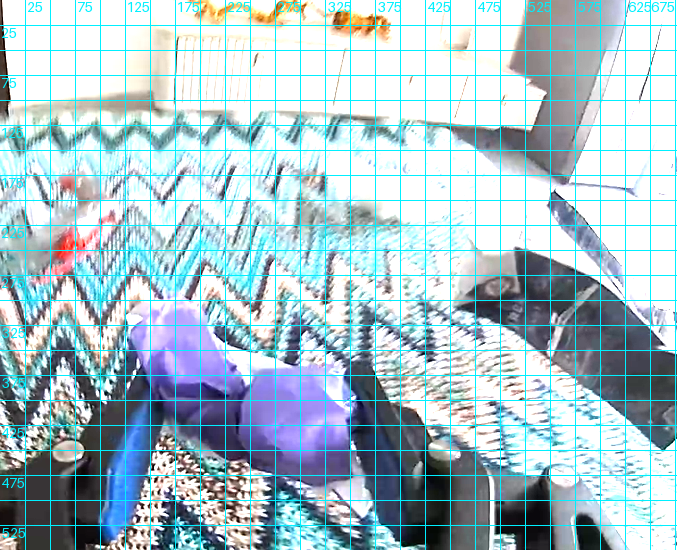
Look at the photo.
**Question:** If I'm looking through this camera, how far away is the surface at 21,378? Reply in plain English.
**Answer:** The depth of the surface at 21,378 is 15.6 centimetres.

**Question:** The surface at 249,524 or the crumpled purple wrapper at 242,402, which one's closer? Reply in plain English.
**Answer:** The crumpled purple wrapper at 242,402 and the surface at 249,524 differ in depth, and the closer of them is the crumpled purple wrapper at 242,402.

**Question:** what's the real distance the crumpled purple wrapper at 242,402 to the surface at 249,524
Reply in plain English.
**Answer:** The distance from the crumpled purple wrapper at 242,402 to the surface at 249,524 is 8.7 centimetres.

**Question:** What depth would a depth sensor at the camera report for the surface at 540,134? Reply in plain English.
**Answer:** The surface at 540,134 sits 199.5 centimetres from the camera.

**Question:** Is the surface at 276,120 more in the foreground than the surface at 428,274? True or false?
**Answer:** false

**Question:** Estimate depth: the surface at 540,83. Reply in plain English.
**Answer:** The z-distance from the camera to the surface at 540,83 is 191.0 centimetres.

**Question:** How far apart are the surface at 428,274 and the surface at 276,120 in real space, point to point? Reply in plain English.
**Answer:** The surface at 428,274 and the surface at 276,120 are 24.4 centimetres apart.

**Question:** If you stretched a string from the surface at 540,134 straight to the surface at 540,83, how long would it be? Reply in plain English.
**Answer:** The distance from the surface at 540,134 to the surface at 540,83 is 27.8 centimetres.

